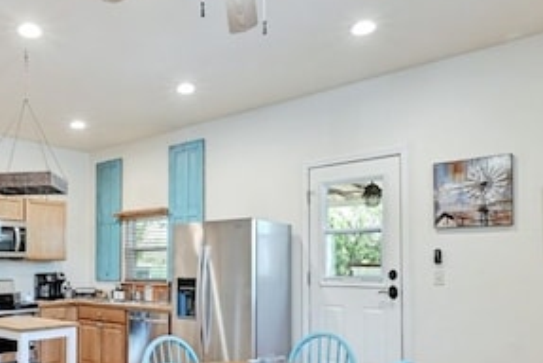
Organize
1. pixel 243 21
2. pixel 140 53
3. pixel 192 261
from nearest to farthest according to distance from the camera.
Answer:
pixel 243 21
pixel 140 53
pixel 192 261

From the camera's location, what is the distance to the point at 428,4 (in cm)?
352

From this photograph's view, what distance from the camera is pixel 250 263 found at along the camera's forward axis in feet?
14.4

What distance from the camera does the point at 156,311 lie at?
16.7ft

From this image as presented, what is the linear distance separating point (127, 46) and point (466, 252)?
2807 millimetres

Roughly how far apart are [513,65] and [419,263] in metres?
1.48

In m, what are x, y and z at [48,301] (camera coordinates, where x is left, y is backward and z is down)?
(2.55, -5.59, 1.37)

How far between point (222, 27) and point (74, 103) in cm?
200

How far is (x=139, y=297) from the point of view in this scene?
19.4 ft

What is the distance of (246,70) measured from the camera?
436cm

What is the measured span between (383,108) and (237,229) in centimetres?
150

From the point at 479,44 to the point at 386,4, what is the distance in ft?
3.29

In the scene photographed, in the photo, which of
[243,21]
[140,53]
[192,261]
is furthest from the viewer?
[192,261]

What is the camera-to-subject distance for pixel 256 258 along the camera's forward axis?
174 inches

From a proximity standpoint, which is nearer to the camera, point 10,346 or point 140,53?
point 140,53

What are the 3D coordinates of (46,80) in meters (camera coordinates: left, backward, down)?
(1.87, -4.26, -0.84)

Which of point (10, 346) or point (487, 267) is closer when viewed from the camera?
point (487, 267)

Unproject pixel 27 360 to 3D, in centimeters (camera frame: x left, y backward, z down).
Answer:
(175, -343, 128)

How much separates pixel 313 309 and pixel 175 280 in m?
1.32

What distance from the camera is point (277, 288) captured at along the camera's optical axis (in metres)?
4.58

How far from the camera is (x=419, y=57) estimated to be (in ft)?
14.2

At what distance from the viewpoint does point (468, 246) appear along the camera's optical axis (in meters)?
4.10
